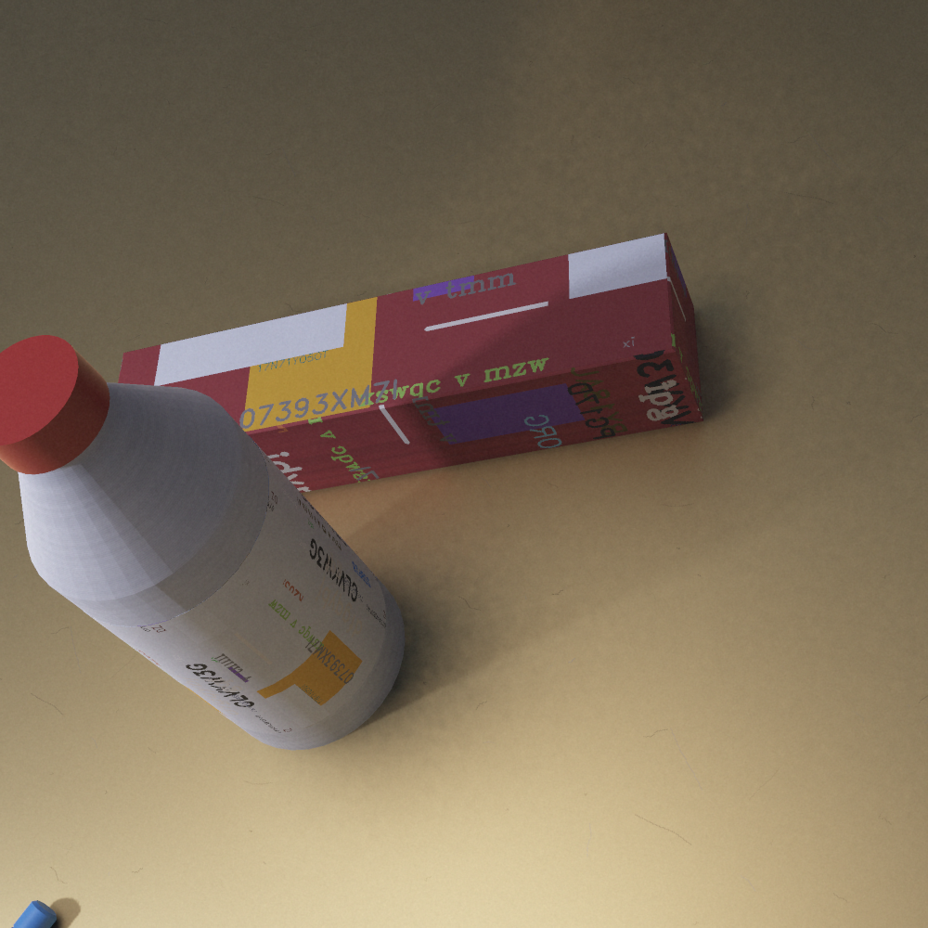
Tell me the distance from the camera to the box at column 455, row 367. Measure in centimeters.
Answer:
42.7 cm
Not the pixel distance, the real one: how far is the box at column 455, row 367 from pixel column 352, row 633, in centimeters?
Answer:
8.8 cm
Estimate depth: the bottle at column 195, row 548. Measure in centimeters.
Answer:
33.6 cm
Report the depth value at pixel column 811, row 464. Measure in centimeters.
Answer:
41.2 cm
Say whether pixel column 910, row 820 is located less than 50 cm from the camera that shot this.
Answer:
yes
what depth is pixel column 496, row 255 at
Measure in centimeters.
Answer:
49.9 cm
